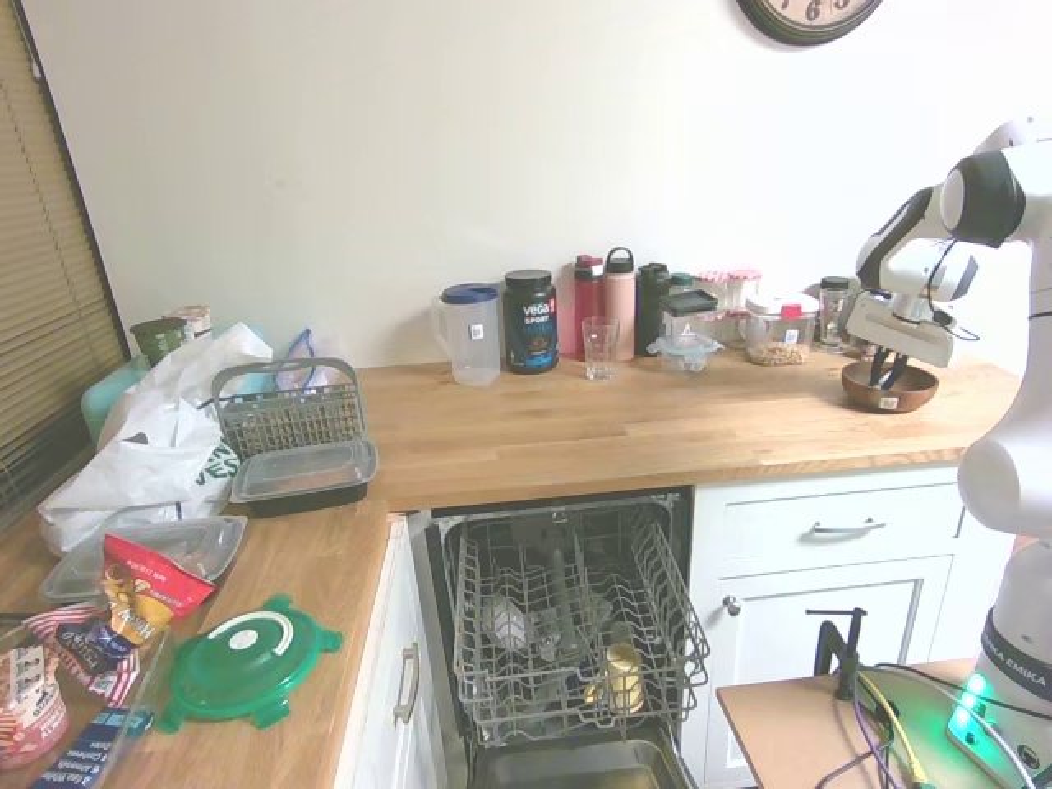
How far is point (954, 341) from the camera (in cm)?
117.2
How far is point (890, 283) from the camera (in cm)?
111.2
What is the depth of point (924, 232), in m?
0.959
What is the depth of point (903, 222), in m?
0.980
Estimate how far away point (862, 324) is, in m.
1.286
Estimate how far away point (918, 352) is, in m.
1.225
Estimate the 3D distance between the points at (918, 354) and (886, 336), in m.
0.063
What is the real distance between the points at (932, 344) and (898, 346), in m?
0.058
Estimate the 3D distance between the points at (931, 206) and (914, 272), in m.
0.177
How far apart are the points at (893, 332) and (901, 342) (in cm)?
2.4
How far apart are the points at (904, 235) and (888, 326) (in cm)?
30.6
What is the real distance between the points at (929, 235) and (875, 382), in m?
0.418
